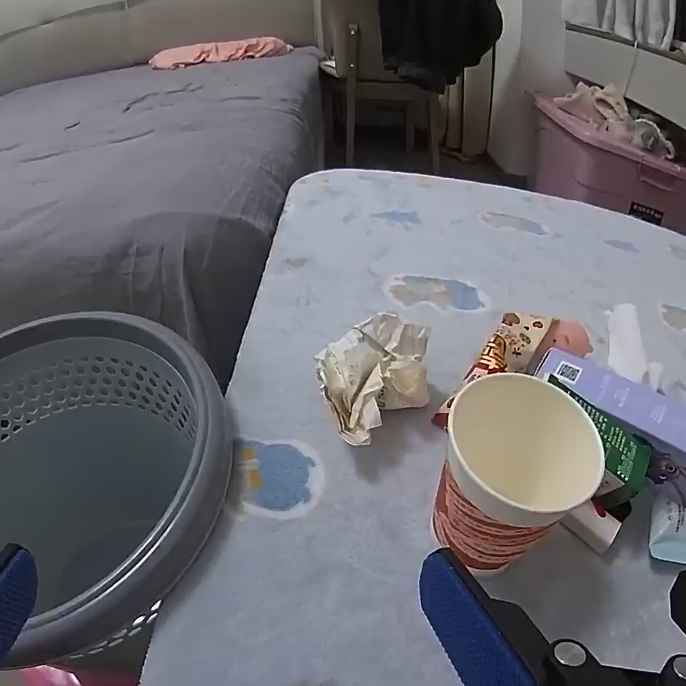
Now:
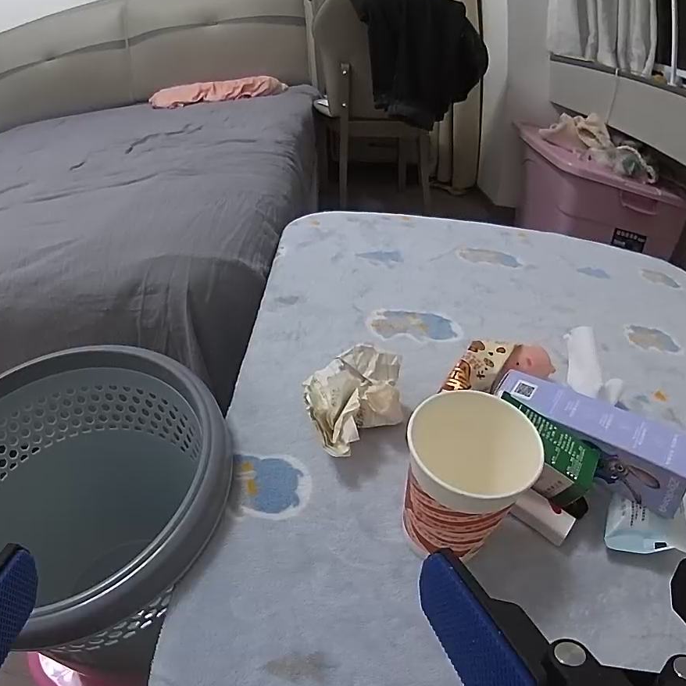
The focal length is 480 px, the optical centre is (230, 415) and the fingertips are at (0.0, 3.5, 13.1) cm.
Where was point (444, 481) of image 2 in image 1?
[493, 489]
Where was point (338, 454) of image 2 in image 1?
[357, 442]
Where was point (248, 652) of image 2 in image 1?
[248, 682]
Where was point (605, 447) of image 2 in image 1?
[658, 444]
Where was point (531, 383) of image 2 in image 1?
[575, 364]
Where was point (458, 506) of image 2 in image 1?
[506, 519]
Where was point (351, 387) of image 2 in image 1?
[371, 363]
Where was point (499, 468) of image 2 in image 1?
[553, 474]
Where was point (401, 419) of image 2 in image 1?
[427, 400]
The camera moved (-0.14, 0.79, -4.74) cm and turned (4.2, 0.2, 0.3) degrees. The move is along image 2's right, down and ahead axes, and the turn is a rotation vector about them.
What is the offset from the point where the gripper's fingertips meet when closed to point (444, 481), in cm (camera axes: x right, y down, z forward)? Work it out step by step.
Match in image 1: (493, 489)
Lens distortion: too large to triangulate
Depth by eye ≈ 23.2 cm
Right of the camera ≈ 11.2 cm
Down from the camera ≈ 3.5 cm
From the fingertips = (right, down, depth) − fingertips = (11.2, 3.5, 23.2) − (0.0, 3.5, 13.1) = (11.2, 0.0, 10.1) cm
Is that point where the fingertips would close? no
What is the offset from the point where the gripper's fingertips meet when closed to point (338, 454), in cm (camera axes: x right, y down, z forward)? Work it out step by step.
Match in image 1: (357, 442)
Lens distortion: small
With the camera's turn undone = (357, 442) rotated by (-4.2, -0.2, -0.3) degrees = (356, 477)
Parallax in y = 477 − 454 = 23 px
Pixels from centre = 477 − 415 = 62 px
Depth = (focal length × move down − pixels from centre × move ahead) / parallax = (480 × 0.79 − 62 × (-4.74)) / 23 = (379.2 − (-293.88)) / 23 = 673.08 / 23 = 29.3 cm
Right of the camera ≈ 6.8 cm
Down from the camera ≈ 2.4 cm
From the fingertips = (right, down, depth) − fingertips = (6.8, 2.4, 29.3) − (0.0, 3.5, 13.1) = (6.8, -1.1, 16.2) cm
Is that point where the fingertips would close? no
